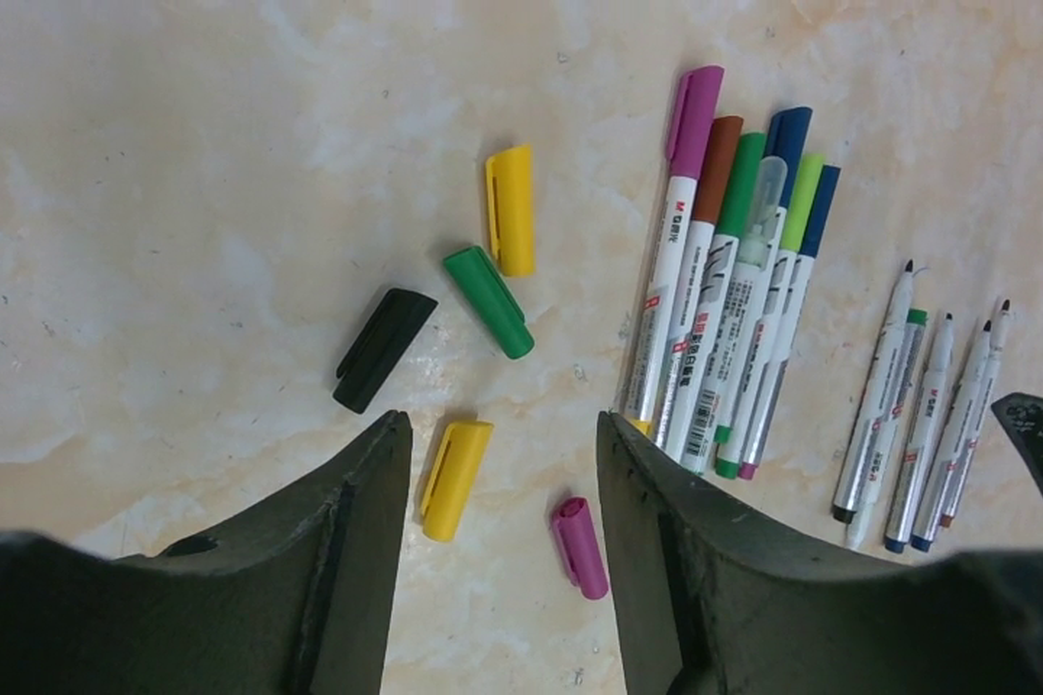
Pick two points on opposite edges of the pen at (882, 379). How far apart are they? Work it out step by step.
Physical span ≈ 13.0 cm
Edge pixels: (842, 521), (912, 275)
Span in pixels = √((912 − 842)² + (521 − 275)²) = 256 px
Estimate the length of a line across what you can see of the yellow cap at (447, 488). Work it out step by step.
Physical span ≈ 4.1 cm
Edge pixels: (431, 537), (471, 422)
Span in pixels = √((471 − 431)² + (537 − 422)²) = 122 px
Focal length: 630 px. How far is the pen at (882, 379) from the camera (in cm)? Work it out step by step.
Distance = focal length × physical span / span in pixels = 630 × 13.0 / 256 = 32.0 cm
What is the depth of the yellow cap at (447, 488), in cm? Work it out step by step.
Distance = focal length × physical span / span in pixels = 630 × 4.1 / 122 = 21.2 cm
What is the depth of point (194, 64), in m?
0.163
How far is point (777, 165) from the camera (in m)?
0.246
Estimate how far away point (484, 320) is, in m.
0.208
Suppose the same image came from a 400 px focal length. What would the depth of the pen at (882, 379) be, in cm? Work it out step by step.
Distance = focal length × physical span / span in pixels = 400 × 13.0 / 256 = 20.3 cm
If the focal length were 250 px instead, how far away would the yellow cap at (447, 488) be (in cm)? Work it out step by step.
Distance = focal length × physical span / span in pixels = 250 × 4.1 / 122 = 8.4 cm
